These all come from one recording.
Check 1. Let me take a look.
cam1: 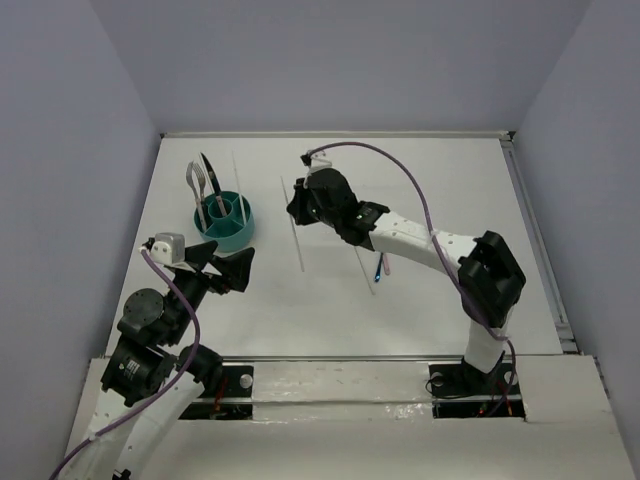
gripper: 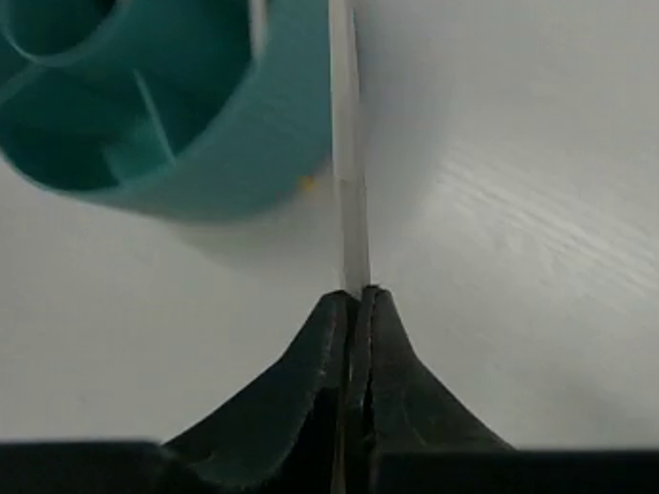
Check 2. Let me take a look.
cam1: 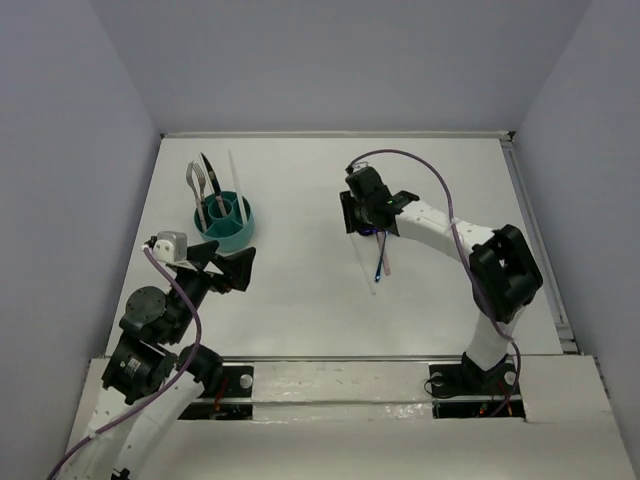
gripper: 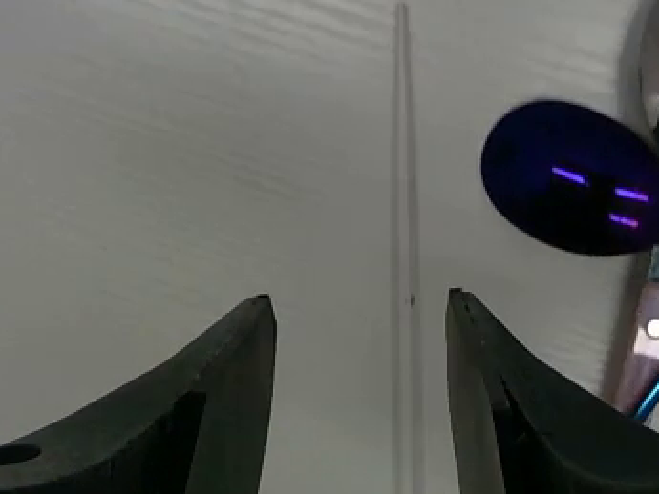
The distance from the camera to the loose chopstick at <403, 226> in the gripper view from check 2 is 23.0 cm.
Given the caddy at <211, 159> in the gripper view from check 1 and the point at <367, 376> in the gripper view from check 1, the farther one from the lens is the caddy at <211, 159> in the gripper view from check 1.
